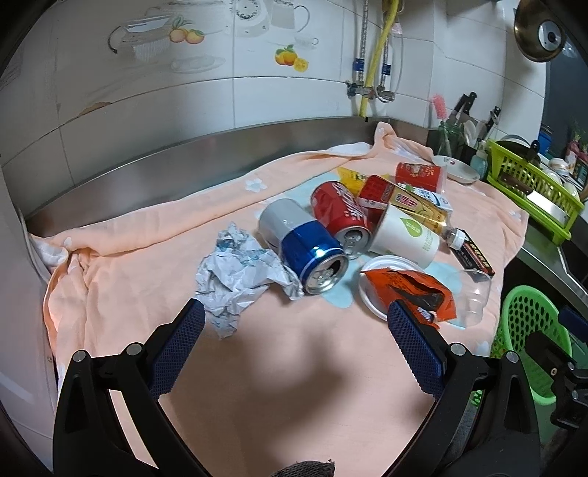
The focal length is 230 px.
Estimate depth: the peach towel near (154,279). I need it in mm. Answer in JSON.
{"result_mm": 244}
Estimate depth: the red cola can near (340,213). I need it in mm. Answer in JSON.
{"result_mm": 265}
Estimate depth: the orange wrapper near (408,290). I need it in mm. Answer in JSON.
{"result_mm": 185}
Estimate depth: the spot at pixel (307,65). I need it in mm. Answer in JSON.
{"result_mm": 420}
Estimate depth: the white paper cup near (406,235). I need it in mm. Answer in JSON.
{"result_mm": 251}
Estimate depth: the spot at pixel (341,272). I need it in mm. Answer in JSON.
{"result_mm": 242}
